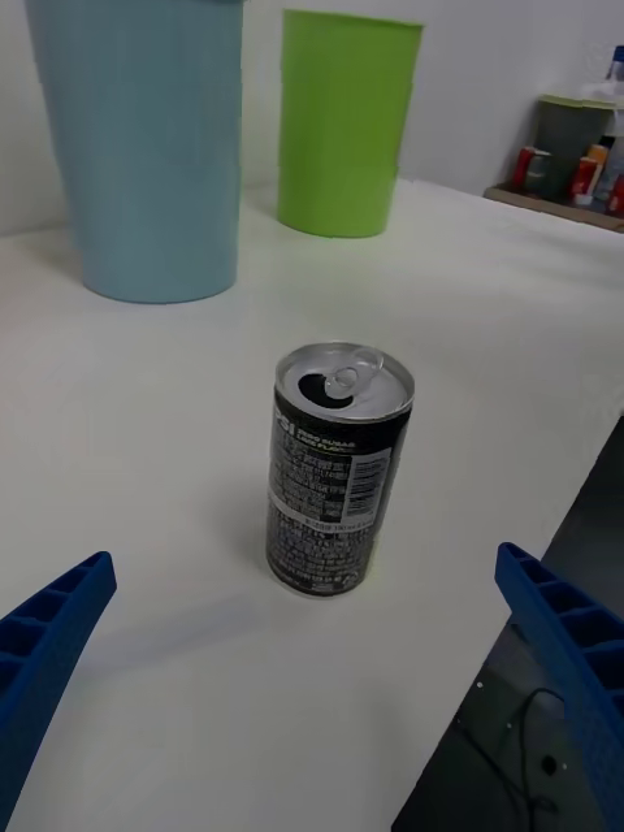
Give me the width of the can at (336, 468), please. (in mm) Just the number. 49
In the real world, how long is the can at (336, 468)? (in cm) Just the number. 11.1
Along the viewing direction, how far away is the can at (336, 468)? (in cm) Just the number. 18.3
